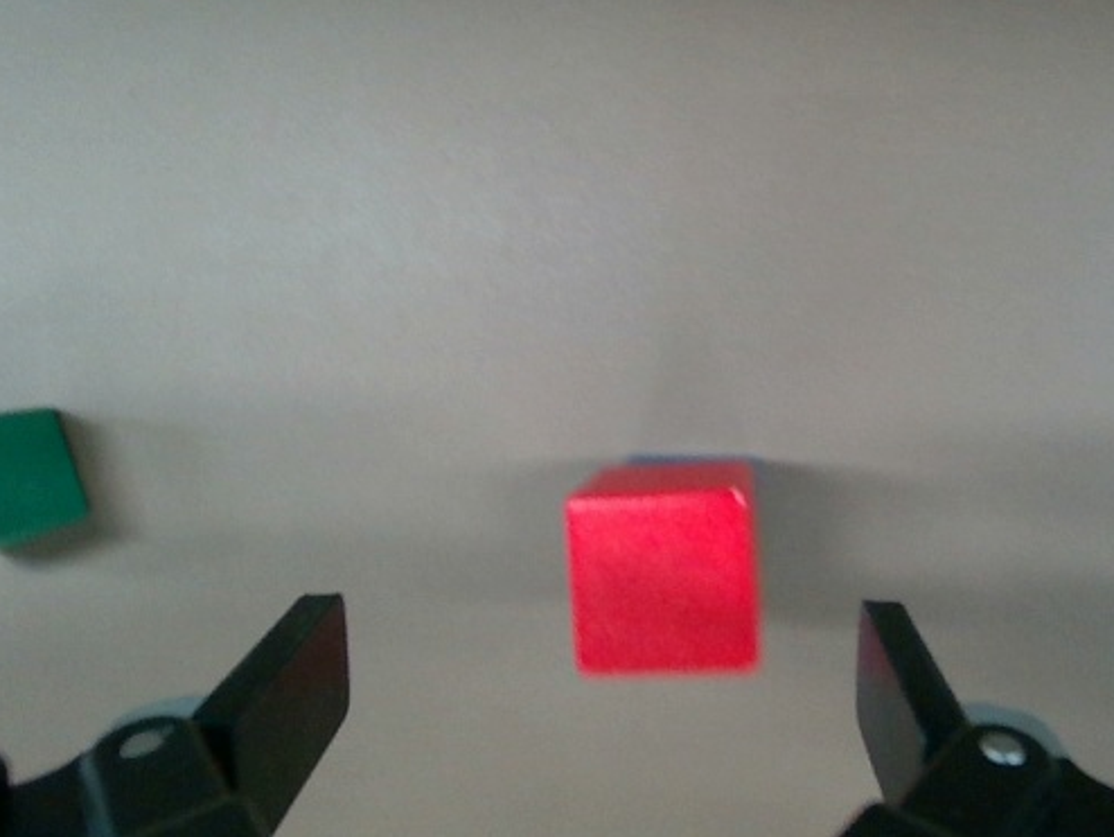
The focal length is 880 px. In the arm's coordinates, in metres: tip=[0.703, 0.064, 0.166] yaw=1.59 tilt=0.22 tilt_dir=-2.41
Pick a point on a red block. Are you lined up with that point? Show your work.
Red block: pixel (666, 567)
Going straight down, the gripper lands at: (672, 529)
Gap right in the image ~ -0.002 m
Gap up in the image ~ -0.011 m
Image right, in the arm's axes = (cos(yaw), sin(yaw)) = (cos(1.59), sin(1.59)) = (-0.019, 1.000)
Image up, in the arm's axes = (-sin(yaw), cos(yaw)) = (-1.000, -0.019)
Move = gap right * image right + gap up * image up = -0.002 * (-0.019, 1.000) + (-0.011) * (-1.000, -0.019) = (0.011, -0.002) m
Target = tip + move = (0.703, 0.064) + (0.011, -0.002) = (0.714, 0.062) m
Distance to move = sqrt(0.011**2 + (-0.002)**2) = 0.011 m
Lined up (within 0.02 m)? 0.011 < 0.02, so yes
